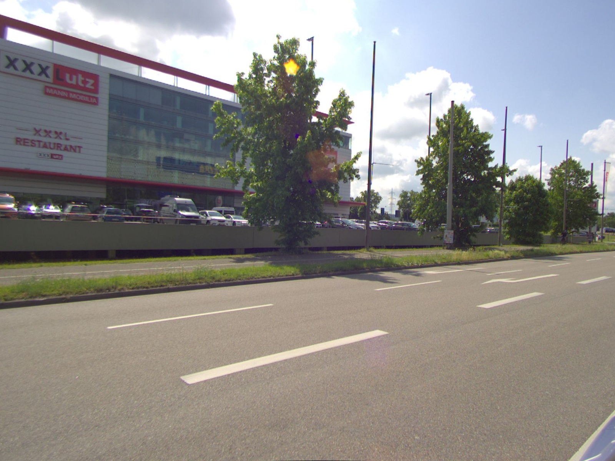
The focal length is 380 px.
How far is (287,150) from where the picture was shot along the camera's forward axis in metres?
17.5

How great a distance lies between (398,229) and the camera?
106 ft

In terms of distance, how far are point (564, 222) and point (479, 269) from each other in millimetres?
37365

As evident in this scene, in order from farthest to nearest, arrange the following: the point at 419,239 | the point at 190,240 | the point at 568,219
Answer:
the point at 568,219 → the point at 419,239 → the point at 190,240

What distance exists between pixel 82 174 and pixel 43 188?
728 cm

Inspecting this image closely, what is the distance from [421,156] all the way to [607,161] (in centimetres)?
3919

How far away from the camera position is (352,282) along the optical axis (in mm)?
10656

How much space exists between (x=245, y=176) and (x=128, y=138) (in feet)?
189

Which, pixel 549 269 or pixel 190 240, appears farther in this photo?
pixel 190 240

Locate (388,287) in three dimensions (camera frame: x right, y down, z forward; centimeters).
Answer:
(208, 141, 978)

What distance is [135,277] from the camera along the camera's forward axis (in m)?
9.41

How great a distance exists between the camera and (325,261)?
1512 cm

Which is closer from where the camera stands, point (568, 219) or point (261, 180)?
point (261, 180)

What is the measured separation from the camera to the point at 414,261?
15.4 m

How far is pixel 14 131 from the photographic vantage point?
57.9 m

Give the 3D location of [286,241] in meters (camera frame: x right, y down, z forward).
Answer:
(-0.99, 0.52, 17.92)

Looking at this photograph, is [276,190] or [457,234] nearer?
[276,190]

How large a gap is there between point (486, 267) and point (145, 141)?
221ft

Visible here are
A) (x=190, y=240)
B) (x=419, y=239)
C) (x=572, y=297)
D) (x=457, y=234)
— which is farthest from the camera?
(x=419, y=239)

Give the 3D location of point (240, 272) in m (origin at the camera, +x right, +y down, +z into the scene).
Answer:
(-1.89, 1.14, 10.79)

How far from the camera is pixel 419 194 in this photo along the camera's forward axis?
2828 centimetres

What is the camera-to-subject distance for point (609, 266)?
645 inches

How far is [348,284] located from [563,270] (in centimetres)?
992
